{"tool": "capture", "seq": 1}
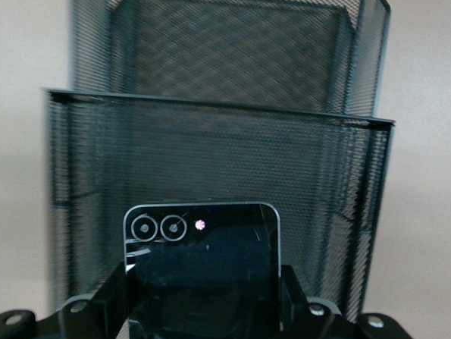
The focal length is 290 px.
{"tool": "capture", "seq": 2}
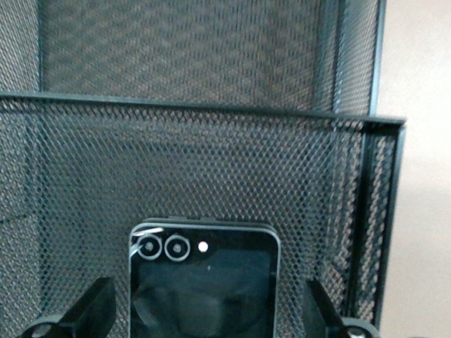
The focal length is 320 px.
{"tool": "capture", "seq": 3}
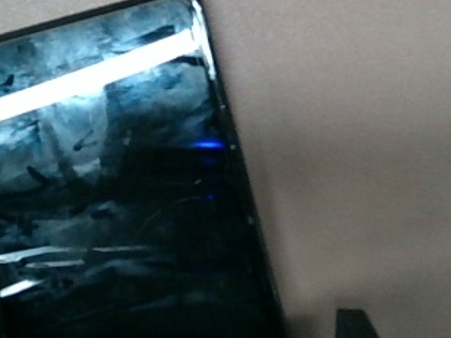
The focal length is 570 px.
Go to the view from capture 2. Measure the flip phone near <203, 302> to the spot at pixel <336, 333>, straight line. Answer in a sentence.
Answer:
The estimated distance from the spot at pixel <336, 333> to the flip phone near <203, 302> is 6.7 cm.
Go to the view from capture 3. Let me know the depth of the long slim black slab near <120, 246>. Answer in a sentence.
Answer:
The long slim black slab near <120, 246> appears at a camera distance of 14.9 cm.
